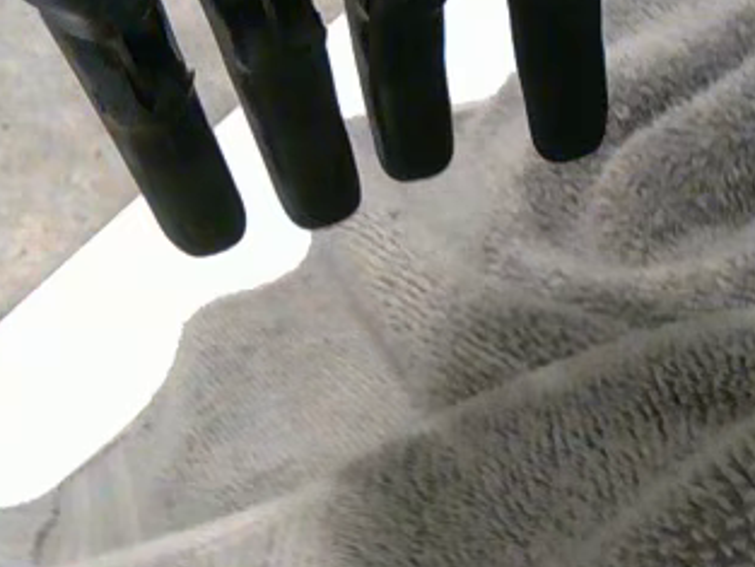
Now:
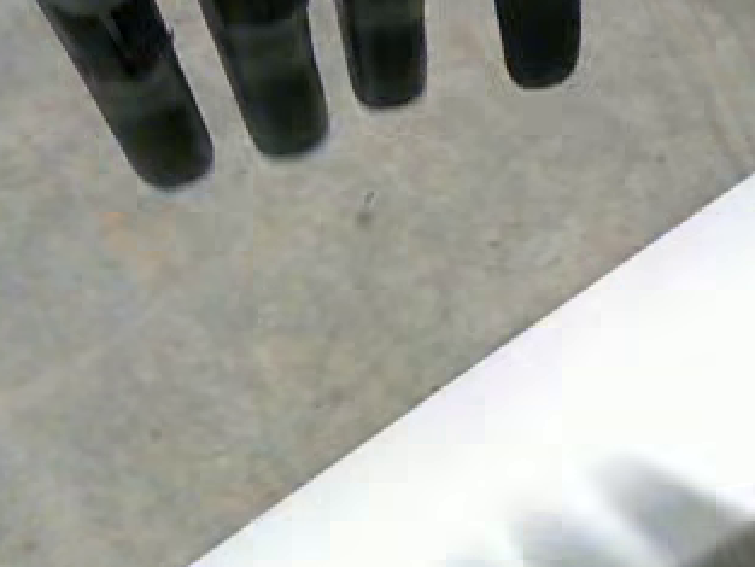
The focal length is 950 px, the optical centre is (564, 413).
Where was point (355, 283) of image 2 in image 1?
out of view
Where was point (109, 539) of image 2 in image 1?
out of view
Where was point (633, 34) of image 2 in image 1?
[45, 55]
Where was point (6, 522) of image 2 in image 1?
out of view
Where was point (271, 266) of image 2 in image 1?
out of view
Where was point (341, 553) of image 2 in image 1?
out of view
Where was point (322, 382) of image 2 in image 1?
out of view
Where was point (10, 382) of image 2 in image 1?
out of view
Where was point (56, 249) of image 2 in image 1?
out of view
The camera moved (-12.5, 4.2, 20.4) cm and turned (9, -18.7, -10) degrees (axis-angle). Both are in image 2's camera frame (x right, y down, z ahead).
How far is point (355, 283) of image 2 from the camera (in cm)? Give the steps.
Match in image 1: out of view, so can't triangulate
Depth by eye: about 51.1 cm
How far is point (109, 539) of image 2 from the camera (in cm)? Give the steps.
Match in image 1: out of view, so can't triangulate
Depth by eye: about 50.0 cm
